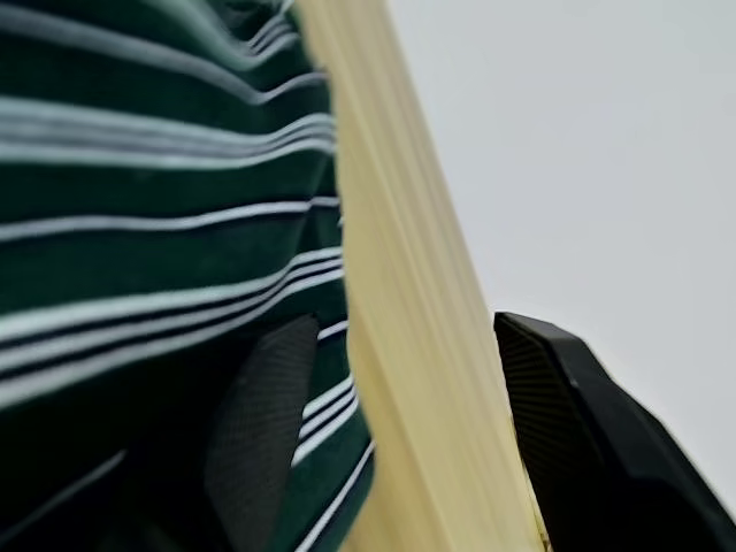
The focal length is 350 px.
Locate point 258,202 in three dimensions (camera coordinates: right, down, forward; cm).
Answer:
(-3.7, -3.0, 11.3)

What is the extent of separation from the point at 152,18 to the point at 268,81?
0.037m

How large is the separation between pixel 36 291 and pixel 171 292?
2.4 cm

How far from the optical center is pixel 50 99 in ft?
0.245

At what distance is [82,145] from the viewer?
0.260 feet

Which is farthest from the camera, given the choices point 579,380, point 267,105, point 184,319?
point 267,105

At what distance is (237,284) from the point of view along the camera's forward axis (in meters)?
0.100

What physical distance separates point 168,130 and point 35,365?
6.5 cm

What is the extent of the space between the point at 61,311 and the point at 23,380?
1.4 cm

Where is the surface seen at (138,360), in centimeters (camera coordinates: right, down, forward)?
(-5.2, 1.4, 7.8)

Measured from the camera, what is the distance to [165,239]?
0.089 meters

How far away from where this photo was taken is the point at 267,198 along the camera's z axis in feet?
0.378

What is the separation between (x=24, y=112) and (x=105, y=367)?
56mm

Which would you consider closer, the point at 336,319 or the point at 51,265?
the point at 51,265

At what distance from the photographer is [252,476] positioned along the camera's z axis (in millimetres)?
63

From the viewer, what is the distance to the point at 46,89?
0.074 m

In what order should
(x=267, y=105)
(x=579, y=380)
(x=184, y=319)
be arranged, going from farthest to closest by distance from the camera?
1. (x=267, y=105)
2. (x=184, y=319)
3. (x=579, y=380)

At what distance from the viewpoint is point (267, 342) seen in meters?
0.069

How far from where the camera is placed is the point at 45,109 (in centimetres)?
7.4

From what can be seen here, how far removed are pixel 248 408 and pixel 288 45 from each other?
5.36 inches

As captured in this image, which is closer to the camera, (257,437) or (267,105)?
(257,437)

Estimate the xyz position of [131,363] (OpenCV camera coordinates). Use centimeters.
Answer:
(-5.3, 1.5, 7.6)
